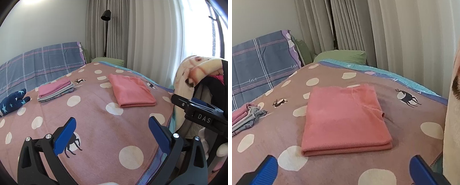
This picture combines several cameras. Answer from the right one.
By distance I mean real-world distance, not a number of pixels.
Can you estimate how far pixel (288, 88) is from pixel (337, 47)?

26.4 inches

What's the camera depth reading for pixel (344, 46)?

49.6 inches

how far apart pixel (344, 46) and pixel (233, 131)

40.3 inches

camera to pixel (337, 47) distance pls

52.8 inches

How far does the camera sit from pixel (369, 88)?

19.4 inches

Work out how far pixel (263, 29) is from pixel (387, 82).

53.2 inches

